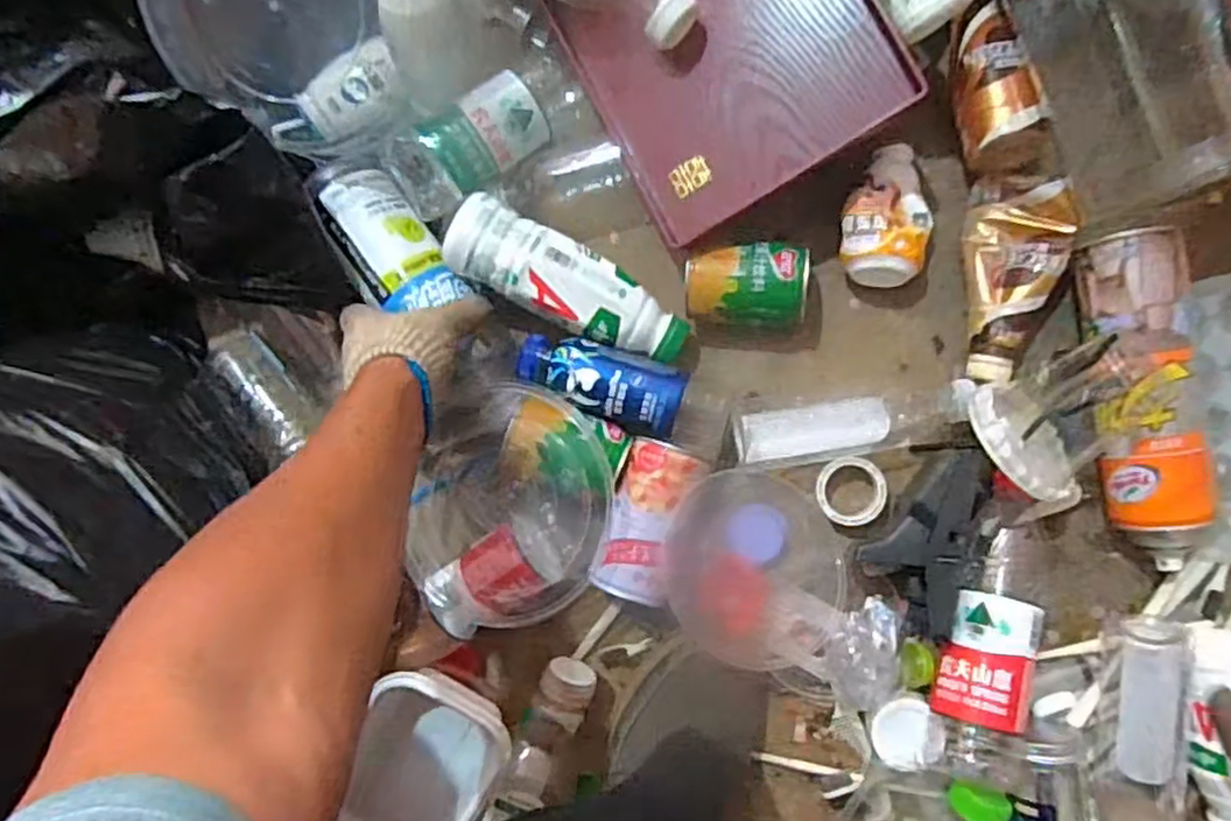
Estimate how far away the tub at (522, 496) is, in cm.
62.8
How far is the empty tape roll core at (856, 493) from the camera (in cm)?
63.9
